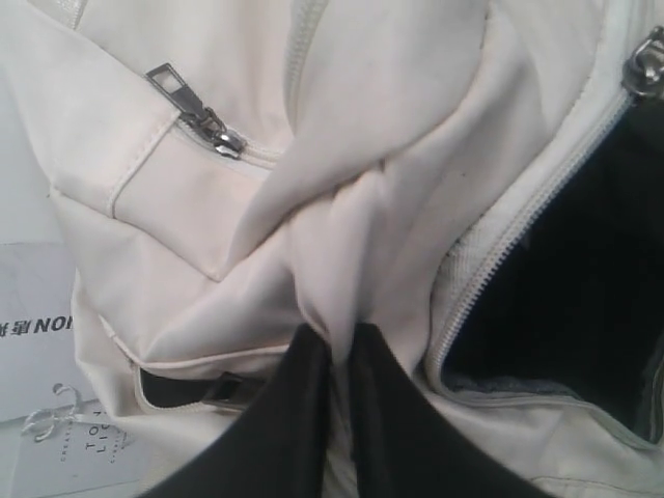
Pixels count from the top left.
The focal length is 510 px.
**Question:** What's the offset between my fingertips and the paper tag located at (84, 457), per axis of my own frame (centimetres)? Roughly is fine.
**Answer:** 11 to the left, 10 down and 7 forward

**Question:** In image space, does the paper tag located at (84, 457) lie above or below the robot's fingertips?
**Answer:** below

